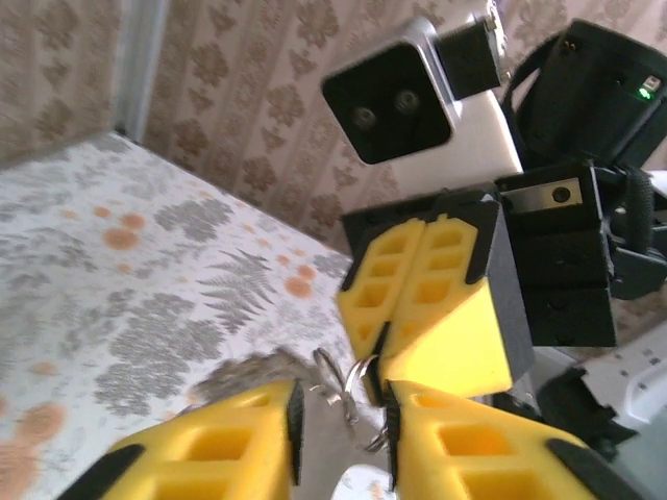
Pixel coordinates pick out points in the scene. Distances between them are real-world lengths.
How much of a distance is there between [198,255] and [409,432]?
513 mm

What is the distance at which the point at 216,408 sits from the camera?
0.076 m

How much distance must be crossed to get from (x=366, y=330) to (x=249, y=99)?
2.125ft

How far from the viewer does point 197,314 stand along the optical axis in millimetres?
470

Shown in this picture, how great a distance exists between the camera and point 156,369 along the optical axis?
398 millimetres

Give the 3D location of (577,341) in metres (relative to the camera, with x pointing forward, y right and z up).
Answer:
(0.152, 0.091, -0.034)

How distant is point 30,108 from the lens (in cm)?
54.8

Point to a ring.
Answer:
(354, 371)

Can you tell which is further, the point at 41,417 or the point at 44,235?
the point at 44,235

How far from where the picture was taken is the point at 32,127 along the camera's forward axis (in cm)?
56.5

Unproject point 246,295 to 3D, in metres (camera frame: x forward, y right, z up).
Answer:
(0.528, -0.118, -0.058)

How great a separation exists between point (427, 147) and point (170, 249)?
452mm

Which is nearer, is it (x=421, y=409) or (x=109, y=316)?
(x=421, y=409)

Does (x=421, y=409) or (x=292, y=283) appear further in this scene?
(x=292, y=283)

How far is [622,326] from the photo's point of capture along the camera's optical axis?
0.738m

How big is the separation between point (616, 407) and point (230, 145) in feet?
2.199

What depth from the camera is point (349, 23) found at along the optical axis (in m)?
0.593

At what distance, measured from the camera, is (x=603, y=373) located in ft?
1.375
